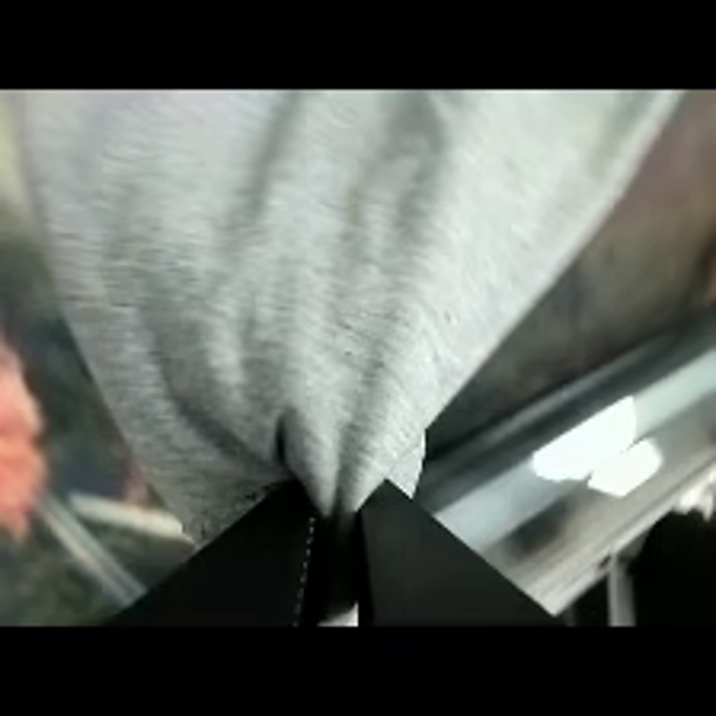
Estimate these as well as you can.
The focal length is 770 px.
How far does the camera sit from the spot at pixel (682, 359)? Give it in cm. About 64 cm.
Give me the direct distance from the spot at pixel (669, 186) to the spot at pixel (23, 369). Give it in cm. About 47 cm.
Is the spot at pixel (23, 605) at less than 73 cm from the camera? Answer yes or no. Yes.
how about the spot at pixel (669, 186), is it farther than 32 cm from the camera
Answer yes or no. Yes.
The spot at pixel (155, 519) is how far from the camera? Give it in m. About 0.36 m.
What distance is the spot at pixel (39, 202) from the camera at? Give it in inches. About 11 in.
